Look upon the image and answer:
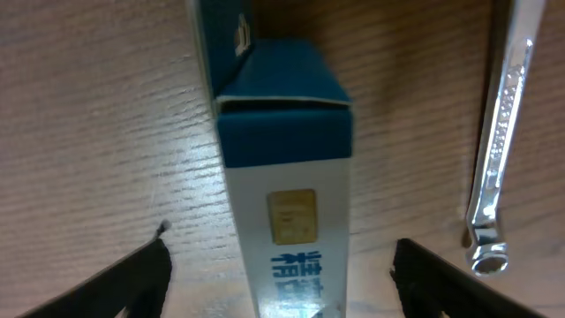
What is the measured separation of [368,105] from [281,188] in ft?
0.281

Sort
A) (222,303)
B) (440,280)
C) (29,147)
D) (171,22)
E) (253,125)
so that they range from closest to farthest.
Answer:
(253,125), (440,280), (171,22), (29,147), (222,303)

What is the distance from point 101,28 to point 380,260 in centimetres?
17.1

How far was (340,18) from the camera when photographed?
0.338 feet

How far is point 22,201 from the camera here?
144 mm

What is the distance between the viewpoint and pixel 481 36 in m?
0.105

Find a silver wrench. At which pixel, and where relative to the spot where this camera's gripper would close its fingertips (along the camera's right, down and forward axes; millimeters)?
[499, 151], offset (93, -38, 25)

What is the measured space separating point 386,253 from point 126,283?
133 millimetres

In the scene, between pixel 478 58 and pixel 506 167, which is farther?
pixel 506 167

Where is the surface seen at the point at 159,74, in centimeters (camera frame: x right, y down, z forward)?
(-4.8, -3.3, 11.3)

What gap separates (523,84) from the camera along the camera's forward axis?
10.5 centimetres

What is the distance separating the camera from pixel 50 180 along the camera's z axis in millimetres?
138

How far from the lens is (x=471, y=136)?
0.124m

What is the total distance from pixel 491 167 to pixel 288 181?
121 mm

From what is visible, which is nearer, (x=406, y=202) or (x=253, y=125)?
(x=253, y=125)

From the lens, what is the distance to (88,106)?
120mm

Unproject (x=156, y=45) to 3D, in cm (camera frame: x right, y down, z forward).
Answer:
(-4.7, -4.3, 10.8)

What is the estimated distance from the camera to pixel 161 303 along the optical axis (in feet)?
0.291
